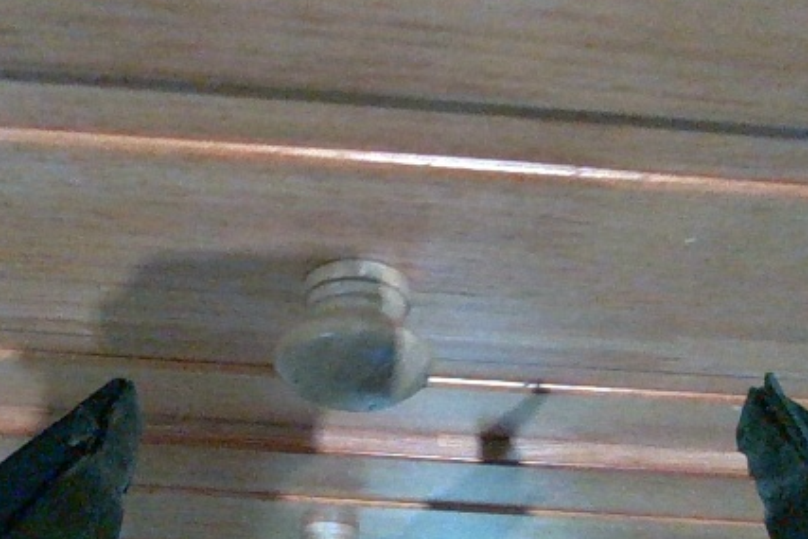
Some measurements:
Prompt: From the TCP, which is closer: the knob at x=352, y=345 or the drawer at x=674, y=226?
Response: Of the knob at x=352, y=345 and the drawer at x=674, y=226, the one the claw is nearest to is the knob.

